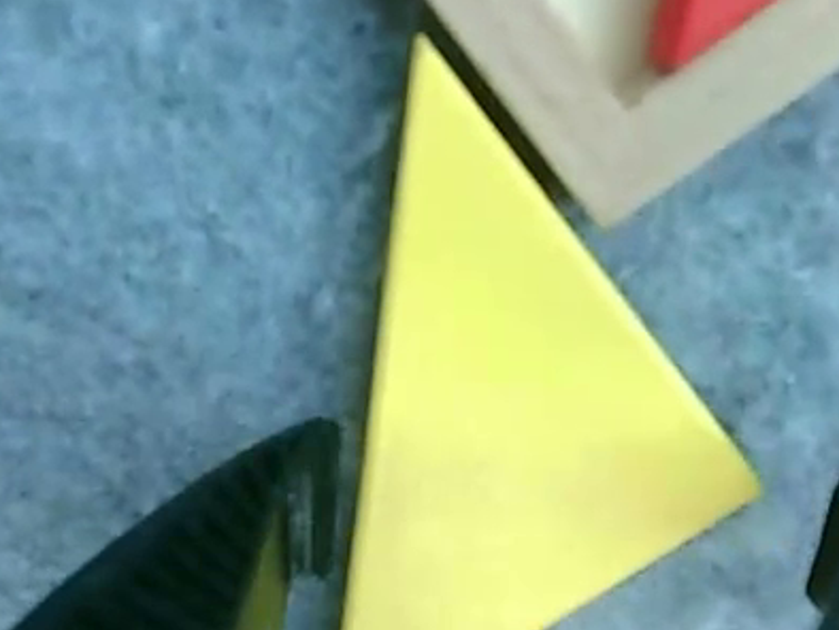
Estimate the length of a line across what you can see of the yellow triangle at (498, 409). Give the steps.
Physical size ≈ 4.3 cm
Endpoints: (372, 394), (731, 438)
Apparent size = √((731 - 372)² + (438 - 394)²) = 362 px
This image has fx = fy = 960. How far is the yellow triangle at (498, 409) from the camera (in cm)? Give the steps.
Depth = focal length × physical size / apparent size = 960 × 4.3 / 362 = 11.4 cm
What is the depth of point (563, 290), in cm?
10.8
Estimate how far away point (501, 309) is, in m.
0.109
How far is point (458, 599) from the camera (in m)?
0.121
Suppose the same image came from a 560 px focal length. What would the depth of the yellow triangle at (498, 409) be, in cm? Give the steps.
Depth = focal length × physical size / apparent size = 560 × 4.3 / 362 = 6.7 cm
